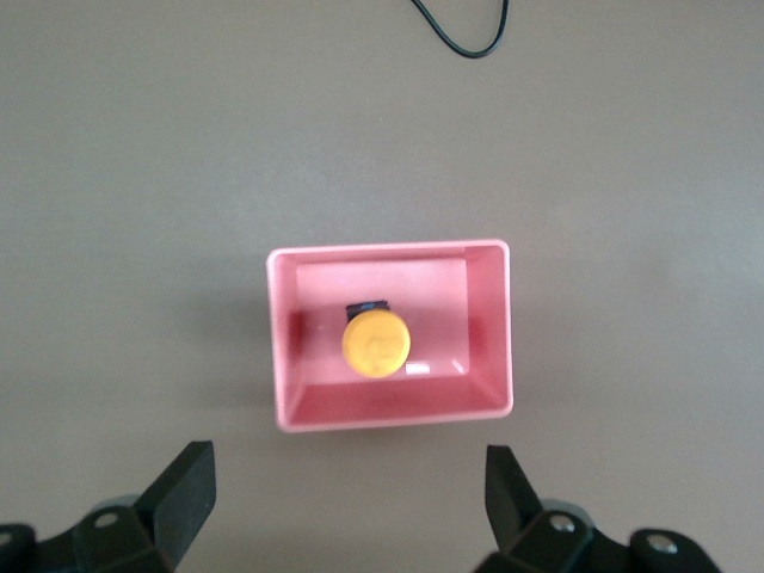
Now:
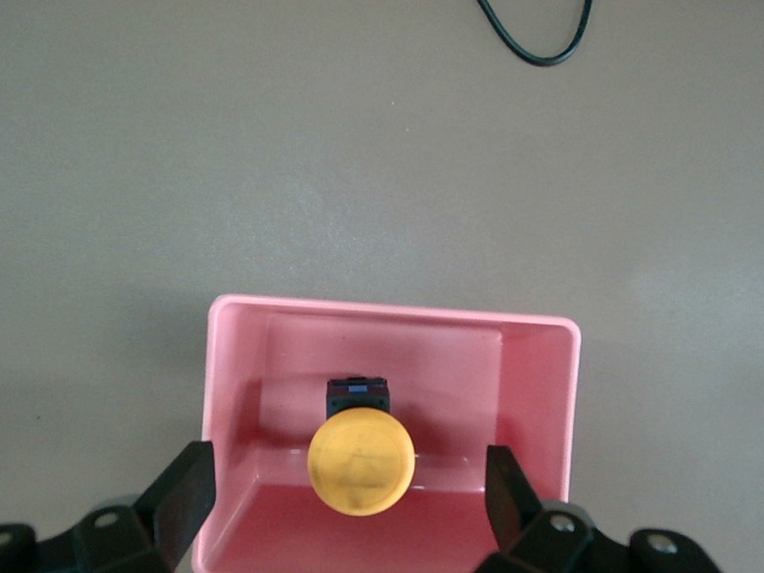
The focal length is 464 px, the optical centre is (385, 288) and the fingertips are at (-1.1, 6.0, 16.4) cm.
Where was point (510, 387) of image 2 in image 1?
[473, 297]
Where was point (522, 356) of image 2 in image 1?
[478, 273]
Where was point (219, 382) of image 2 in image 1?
[280, 307]
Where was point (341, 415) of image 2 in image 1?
[359, 317]
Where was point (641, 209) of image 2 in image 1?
[559, 158]
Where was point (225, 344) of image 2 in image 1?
[279, 283]
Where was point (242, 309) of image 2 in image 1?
[286, 259]
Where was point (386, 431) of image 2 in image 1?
[389, 322]
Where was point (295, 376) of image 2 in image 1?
[323, 307]
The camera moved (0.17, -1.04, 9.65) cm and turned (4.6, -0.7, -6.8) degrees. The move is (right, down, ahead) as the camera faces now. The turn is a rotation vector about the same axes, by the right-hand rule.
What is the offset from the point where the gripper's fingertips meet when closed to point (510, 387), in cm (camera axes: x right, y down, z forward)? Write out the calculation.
Match in image 1: (473, 297)
Lens distortion: small
With the camera's turn undone = (473, 297) rotated by (-4.6, 0.7, 6.8) degrees = (475, 345)
Parallax in y = 345 - 387 = -42 px
Pixels from centre = 345 - 288 = 57 px
Depth = (focal length * move down - pixels from centre * move ahead) / parallax = (464 * (-1.04) - 57 * 9.65) / (-42) = (-482.56 - 550.05) / (-42) = -1032.61 / (-42) = 24.6 cm
Right of the camera = (x - centre x) * depth / focal length = (510 - 385) * 24.6 / 464 = 6.6 cm
Down from the camera = (y - centre y) * depth / focal length = (387 - 288) * 24.6 / 464 = 5.2 cm
From the fingertips = (right, down, depth) - fingertips = (6.6, 5.2, 24.6) - (-1.1, 6.0, 16.4) = (7.7, -0.8, 8.2) cm
Would closing now pinch that exact spot? no
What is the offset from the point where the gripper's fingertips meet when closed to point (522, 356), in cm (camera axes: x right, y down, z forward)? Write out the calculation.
Match in image 1: (478, 273)
Lens distortion: small
With the camera's turn undone = (478, 273) rotated by (-4.6, 0.7, 6.8) degrees = (483, 322)
Parallax in x = 483 - 522 = -39 px
Pixels from centre = 483 - 385 = 98 px
Depth = (focal length * move right - pixels from centre * move ahead) / parallax = (464 * 0.17 - 98 * 9.65) / (-39) = (78.88 - 945.7) / (-39) = -866.82 / (-39) = 22.2 cm
Right of the camera = (x - centre x) * depth / focal length = (522 - 385) * 22.2 / 464 = 6.6 cm
Down from the camera = (y - centre y) * depth / focal length = (356 - 288) * 22.2 / 464 = 3.3 cm
From the fingertips = (right, down, depth) - fingertips = (6.6, 3.3, 22.2) - (-1.1, 6.0, 16.4) = (7.7, -2.7, 5.8) cm
Would closing now pinch that exact spot? no
